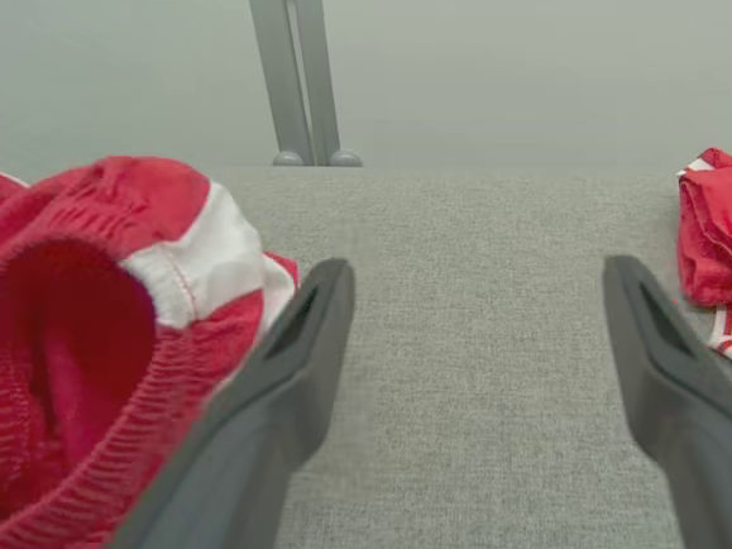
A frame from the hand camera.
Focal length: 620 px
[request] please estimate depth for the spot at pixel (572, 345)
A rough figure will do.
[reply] 27 cm
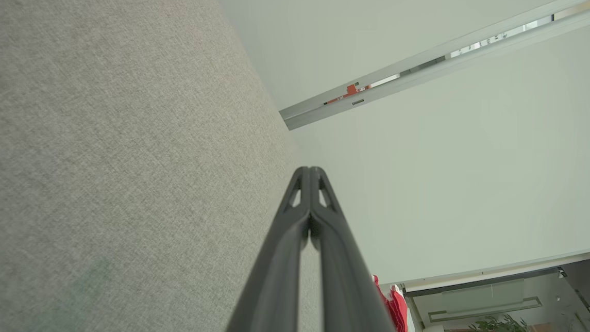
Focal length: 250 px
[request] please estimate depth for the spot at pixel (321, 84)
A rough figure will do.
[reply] 73 cm
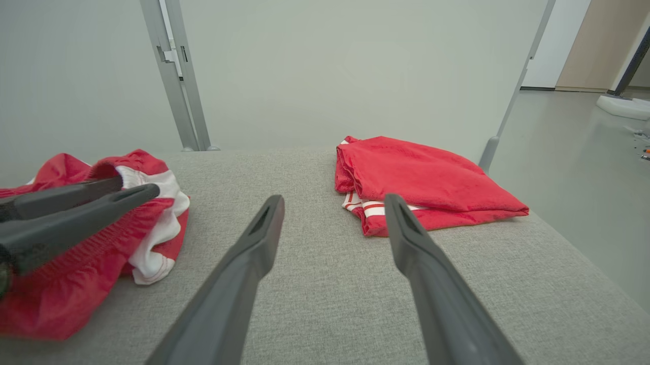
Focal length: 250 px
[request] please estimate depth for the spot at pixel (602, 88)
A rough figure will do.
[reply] 264 cm
